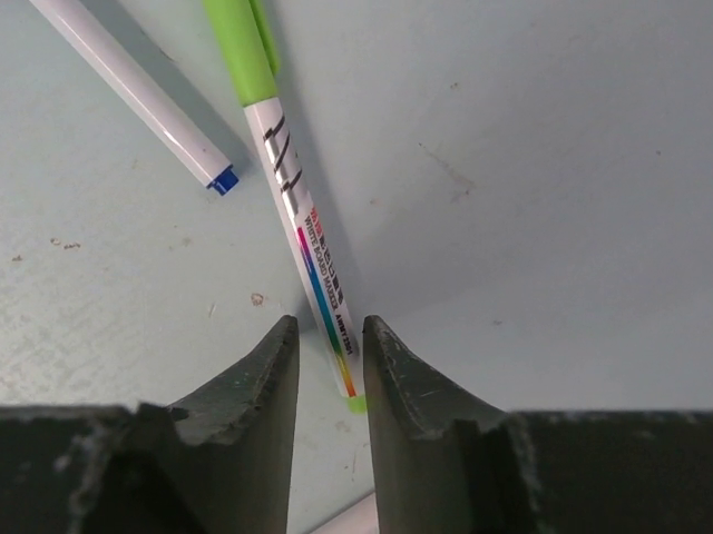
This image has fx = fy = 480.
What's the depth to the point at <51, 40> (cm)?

I'd say 12.2 centimeters.

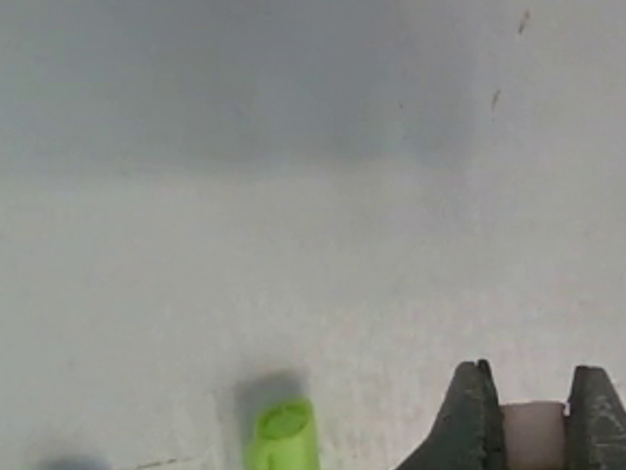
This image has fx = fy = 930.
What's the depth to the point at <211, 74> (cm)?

I'd say 16.6 centimeters.

